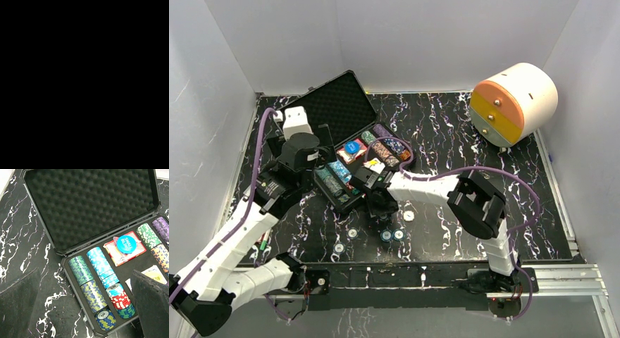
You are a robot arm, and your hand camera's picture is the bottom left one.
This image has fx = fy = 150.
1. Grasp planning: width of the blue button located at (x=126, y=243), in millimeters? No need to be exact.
The blue button located at (x=126, y=243): about 49 mm.
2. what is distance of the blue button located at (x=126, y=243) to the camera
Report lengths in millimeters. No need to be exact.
Maybe 380 mm.
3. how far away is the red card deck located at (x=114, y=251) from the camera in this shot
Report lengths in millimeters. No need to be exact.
That's 386 mm.
